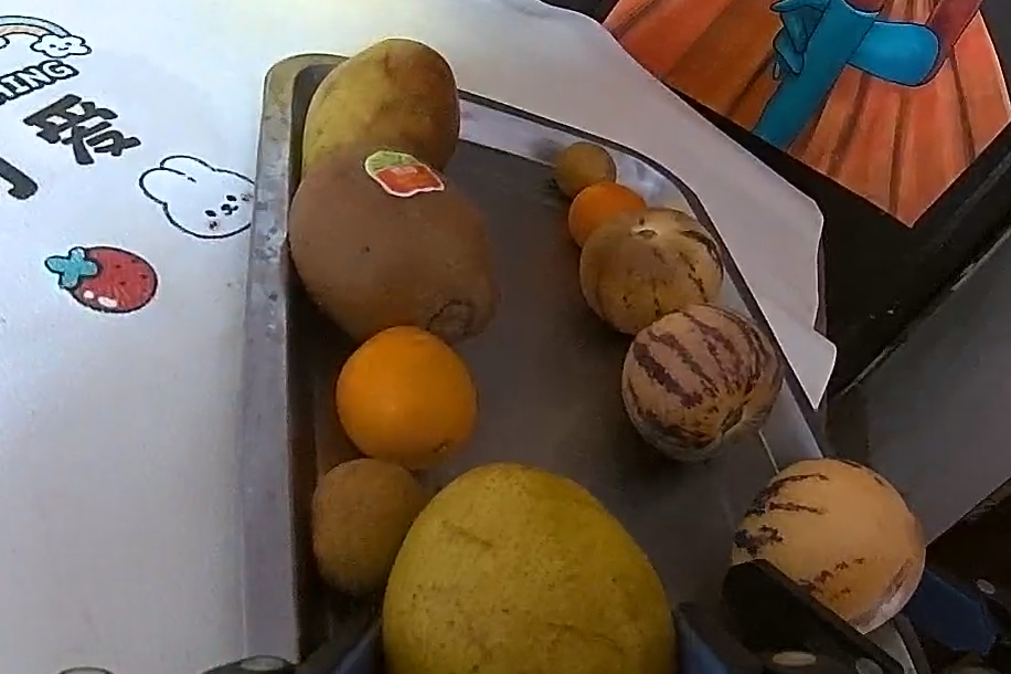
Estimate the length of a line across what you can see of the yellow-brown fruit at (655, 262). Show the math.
True span ≈ 5.0 cm
Endpoints: (582, 294), (713, 238)
Apparent span = √((713 - 582)² + (294 - 238)²) = 142 px
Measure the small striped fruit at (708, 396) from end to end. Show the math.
True span ≈ 4.2 cm
Endpoints: (666, 315), (731, 441)
Apparent span = √((731 - 666)² + (441 - 315)²) = 142 px
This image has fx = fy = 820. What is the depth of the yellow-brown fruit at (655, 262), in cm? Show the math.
Depth = focal length · true span / apparent span = 820 · 5.0 / 142 = 28.9 cm
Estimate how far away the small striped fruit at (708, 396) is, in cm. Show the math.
Depth = focal length · true span / apparent span = 820 · 4.2 / 142 = 24.3 cm
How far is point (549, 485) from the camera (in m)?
0.142
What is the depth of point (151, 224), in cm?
21.4
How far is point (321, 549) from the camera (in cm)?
16.4
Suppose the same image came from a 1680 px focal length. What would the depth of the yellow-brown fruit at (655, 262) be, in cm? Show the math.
Depth = focal length · true span / apparent span = 1680 · 5.0 / 142 = 59.2 cm
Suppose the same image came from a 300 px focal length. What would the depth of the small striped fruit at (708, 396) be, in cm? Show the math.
Depth = focal length · true span / apparent span = 300 · 4.2 / 142 = 8.9 cm
